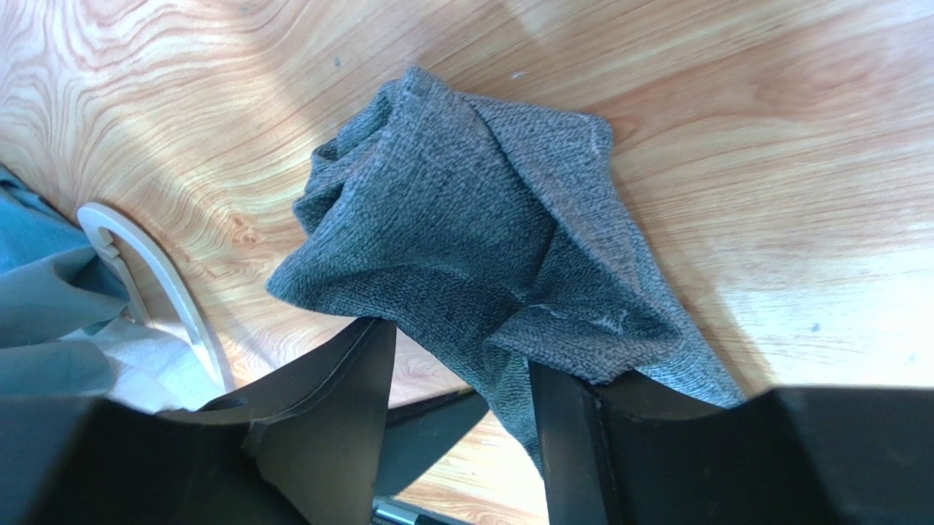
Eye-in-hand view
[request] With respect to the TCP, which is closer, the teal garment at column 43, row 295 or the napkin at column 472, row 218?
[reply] The napkin is nearer.
